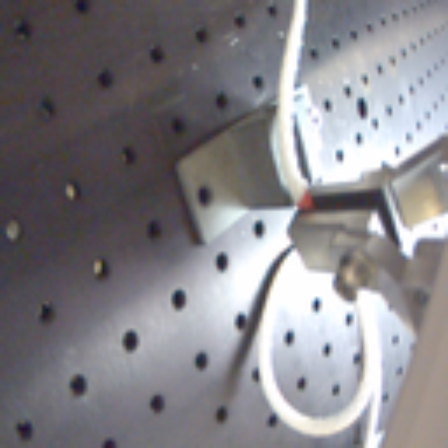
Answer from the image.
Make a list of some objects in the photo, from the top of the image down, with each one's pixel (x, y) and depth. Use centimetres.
- metal bracket: [232, 173]; 16.0 cm
- perforated metal panel: [117, 327]; 13.3 cm

